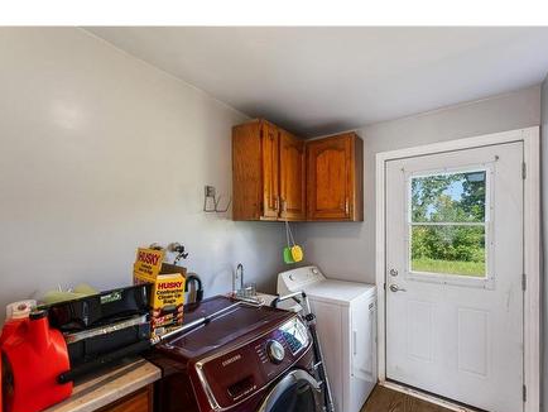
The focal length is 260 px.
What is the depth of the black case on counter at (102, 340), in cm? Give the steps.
Opposite edges: (68, 351), (149, 324)
Physical size ≈ 29.0 cm
Size in the image = sqrt((149 - 68)^2 + (351 - 324)^2) = 85 px
Depth = focal length * physical size / size in the image = 260 * 29.0 / 85 = 88.7 cm
